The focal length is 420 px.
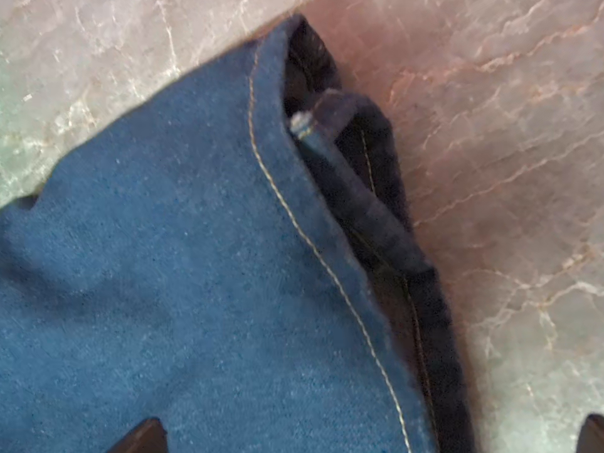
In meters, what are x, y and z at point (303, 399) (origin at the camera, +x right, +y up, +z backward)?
(0.002, -0.055, -0.150)

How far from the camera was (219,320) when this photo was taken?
0.542 ft

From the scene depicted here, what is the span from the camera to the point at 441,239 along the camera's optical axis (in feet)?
0.505

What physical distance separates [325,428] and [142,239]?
9.4cm

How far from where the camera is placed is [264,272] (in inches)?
5.84

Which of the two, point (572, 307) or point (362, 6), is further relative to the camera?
point (362, 6)

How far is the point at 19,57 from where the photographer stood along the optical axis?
0.279m

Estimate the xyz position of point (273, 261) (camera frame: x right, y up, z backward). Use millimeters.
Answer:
(-8, -11, -145)

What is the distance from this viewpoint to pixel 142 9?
0.767 feet

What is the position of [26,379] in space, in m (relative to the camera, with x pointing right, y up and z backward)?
(-0.120, -0.063, -0.215)

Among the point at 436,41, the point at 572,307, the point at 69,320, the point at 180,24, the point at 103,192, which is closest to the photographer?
the point at 572,307

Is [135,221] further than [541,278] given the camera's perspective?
Yes

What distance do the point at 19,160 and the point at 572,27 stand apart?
0.959 feet

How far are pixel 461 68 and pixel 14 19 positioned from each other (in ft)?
0.908

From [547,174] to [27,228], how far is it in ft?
0.722

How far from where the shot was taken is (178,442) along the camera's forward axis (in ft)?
0.595

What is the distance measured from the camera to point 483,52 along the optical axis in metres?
0.149

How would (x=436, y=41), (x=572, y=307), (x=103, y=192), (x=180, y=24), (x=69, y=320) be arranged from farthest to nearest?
(x=180, y=24) > (x=69, y=320) > (x=103, y=192) > (x=436, y=41) > (x=572, y=307)

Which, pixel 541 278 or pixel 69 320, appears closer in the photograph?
pixel 541 278

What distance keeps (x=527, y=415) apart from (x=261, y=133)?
123mm

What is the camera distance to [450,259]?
15.2 centimetres

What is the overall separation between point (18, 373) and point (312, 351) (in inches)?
5.87

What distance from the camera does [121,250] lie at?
0.597 feet
